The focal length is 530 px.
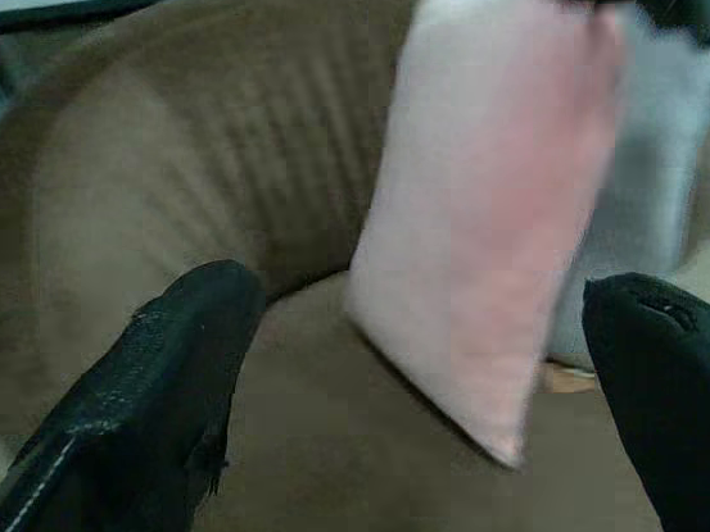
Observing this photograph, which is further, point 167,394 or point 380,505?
point 380,505

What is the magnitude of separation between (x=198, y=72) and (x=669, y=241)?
1.782 ft

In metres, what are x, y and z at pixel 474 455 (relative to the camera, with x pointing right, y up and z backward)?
(0.121, -0.191, -0.523)

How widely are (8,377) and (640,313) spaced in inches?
18.37

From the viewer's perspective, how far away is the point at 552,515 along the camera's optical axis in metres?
0.48

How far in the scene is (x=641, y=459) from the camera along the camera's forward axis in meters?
0.08

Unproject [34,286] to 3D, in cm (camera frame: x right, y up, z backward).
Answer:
(-26.0, -1.7, -43.0)

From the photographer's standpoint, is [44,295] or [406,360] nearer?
[44,295]

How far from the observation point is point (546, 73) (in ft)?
1.21

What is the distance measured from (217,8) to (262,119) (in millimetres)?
141

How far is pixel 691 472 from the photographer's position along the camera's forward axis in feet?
0.23

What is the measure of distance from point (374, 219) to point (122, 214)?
0.24 metres

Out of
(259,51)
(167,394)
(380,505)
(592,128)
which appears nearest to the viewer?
(167,394)

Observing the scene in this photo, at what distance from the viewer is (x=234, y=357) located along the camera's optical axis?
0.256ft

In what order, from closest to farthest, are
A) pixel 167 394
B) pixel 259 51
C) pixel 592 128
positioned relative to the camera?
pixel 167 394
pixel 592 128
pixel 259 51

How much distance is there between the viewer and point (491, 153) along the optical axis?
410mm

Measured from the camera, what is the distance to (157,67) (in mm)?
567

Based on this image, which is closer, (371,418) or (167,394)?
(167,394)

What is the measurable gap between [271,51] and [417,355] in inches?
15.54

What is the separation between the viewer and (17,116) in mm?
504

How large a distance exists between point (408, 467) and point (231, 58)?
19.27 inches

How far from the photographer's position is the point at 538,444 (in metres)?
0.53

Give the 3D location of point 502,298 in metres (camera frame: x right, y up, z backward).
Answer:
(0.126, -0.027, -0.439)
